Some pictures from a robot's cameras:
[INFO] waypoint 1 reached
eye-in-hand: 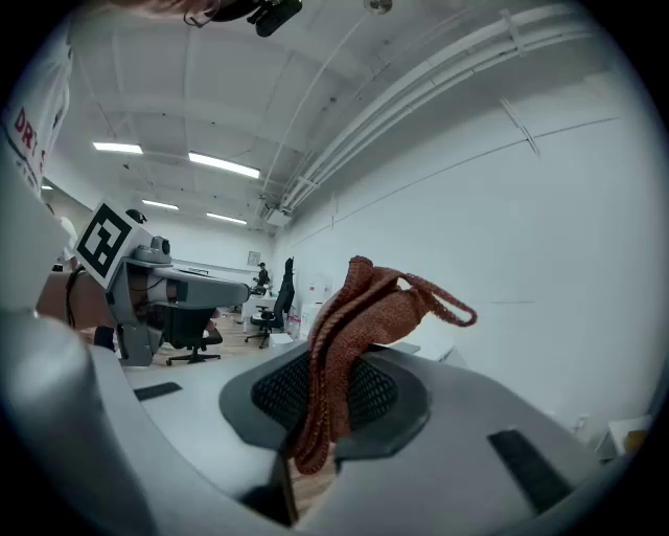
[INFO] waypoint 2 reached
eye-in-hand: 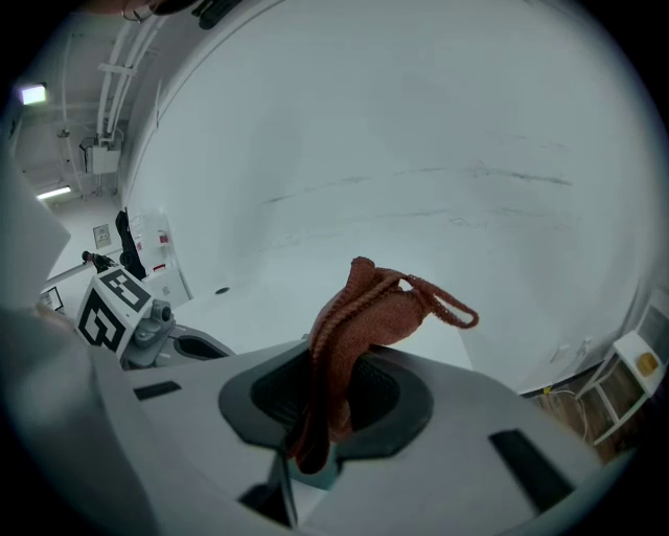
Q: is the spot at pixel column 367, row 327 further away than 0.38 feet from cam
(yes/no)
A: No
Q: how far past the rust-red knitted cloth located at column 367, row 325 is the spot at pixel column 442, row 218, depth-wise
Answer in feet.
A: About 1 foot
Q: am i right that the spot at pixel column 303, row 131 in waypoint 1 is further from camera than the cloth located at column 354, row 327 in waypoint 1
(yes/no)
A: Yes
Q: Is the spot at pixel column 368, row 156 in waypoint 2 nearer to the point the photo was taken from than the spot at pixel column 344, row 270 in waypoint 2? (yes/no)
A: Yes
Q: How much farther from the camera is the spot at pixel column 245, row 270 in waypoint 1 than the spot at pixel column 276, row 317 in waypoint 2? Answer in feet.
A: 17 feet
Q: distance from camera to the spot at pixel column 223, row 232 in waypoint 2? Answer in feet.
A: About 2 feet
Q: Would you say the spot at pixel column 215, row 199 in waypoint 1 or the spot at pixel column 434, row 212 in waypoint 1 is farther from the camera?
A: The spot at pixel column 215, row 199 in waypoint 1
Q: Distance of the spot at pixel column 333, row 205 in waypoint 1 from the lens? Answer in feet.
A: About 9 feet
